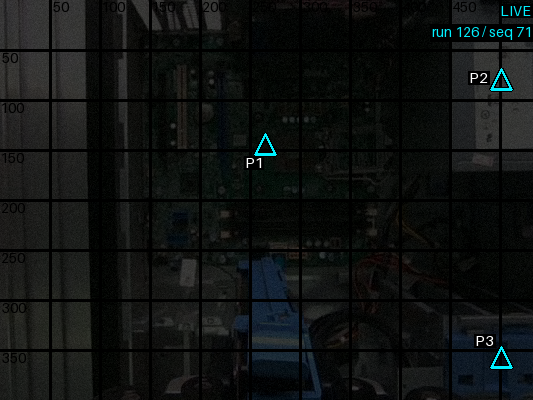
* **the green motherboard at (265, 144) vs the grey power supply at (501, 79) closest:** The grey power supply
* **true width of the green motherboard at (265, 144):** 24.5 cm
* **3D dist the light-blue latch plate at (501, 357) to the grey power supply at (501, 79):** 20.1 cm
